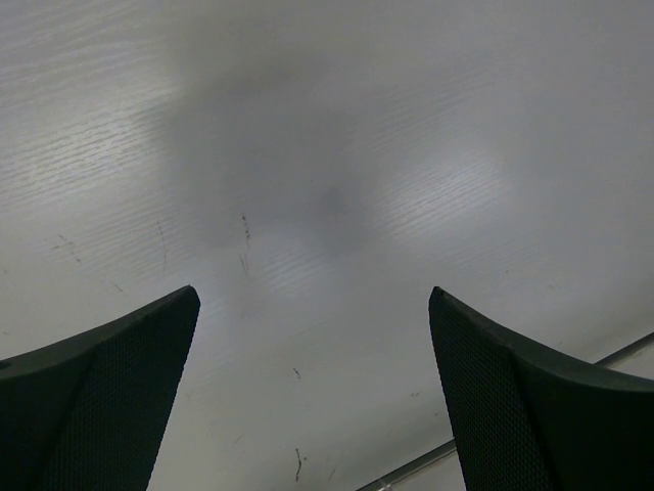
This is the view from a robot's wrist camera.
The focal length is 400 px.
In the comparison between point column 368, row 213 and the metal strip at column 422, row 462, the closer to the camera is point column 368, row 213.
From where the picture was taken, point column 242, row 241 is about 27.2 centimeters away.
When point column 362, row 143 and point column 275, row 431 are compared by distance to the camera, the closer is point column 362, row 143.
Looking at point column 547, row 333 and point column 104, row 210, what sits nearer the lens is point column 104, row 210.
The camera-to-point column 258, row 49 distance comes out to 23.4 centimeters.
